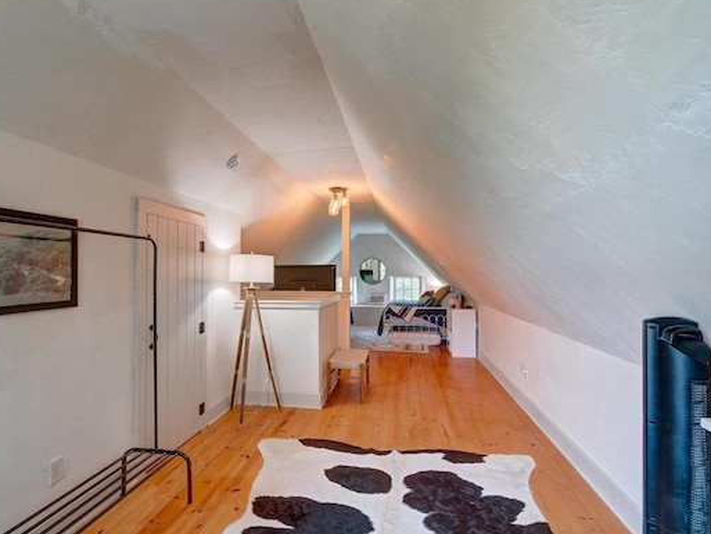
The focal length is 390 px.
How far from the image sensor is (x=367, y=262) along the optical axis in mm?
11672

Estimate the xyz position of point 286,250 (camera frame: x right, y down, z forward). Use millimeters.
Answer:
(-1263, -295, 7012)

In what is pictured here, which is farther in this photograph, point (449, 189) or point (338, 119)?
point (338, 119)

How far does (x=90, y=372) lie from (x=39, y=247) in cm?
79

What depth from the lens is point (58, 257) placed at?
2005 millimetres

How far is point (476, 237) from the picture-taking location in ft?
8.99

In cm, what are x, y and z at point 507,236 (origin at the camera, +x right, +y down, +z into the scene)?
(83, -17, 218)

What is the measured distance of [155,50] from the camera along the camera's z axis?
2061 mm

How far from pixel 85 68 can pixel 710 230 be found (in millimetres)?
2471

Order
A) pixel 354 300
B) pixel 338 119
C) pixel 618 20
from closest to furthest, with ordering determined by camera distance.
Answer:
pixel 618 20 < pixel 338 119 < pixel 354 300

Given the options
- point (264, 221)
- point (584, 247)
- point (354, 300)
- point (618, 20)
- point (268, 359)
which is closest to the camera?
point (618, 20)

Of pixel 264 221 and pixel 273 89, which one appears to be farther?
pixel 264 221

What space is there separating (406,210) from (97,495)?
3565mm

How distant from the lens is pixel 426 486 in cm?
250

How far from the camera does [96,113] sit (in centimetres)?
203

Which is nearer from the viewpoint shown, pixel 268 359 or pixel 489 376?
pixel 268 359

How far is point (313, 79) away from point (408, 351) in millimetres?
5276

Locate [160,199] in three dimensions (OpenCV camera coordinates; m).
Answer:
(-1.48, -0.51, 2.90)

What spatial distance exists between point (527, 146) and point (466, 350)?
5.63 metres

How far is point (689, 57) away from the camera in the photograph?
0.72 metres

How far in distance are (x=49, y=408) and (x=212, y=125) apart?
6.98 feet

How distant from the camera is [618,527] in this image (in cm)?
212

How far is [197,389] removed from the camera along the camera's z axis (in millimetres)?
3400
